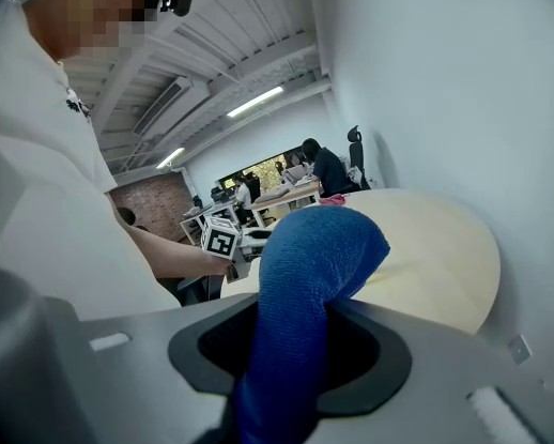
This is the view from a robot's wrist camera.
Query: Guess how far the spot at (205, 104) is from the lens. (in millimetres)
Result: I'd estimate 2452 millimetres.
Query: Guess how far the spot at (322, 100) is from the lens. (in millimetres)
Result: I'd estimate 3163 millimetres.
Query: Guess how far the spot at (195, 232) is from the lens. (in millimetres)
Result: I'd estimate 4602 millimetres.
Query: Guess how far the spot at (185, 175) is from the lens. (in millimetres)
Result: I'd estimate 4866 millimetres.
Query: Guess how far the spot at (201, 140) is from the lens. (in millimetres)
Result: I'd estimate 4086 millimetres.
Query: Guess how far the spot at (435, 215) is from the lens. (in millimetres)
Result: I'd estimate 429 millimetres.
